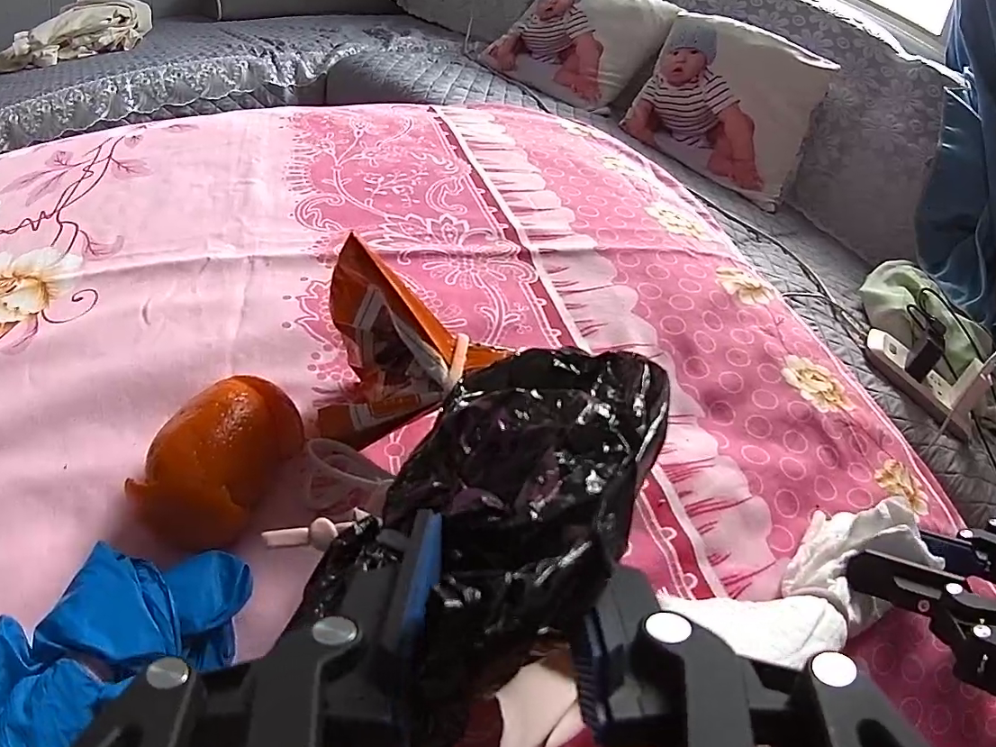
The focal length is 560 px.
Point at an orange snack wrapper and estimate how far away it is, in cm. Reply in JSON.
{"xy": [389, 336], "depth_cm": 19.4}
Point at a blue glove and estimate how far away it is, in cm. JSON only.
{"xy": [74, 669], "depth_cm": 9.9}
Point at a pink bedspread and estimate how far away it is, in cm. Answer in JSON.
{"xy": [155, 246], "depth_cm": 26.3}
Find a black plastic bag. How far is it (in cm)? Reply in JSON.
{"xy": [533, 471], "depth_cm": 11.0}
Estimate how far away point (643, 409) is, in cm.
12.5
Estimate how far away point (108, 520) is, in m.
0.160
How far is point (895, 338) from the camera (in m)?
0.617
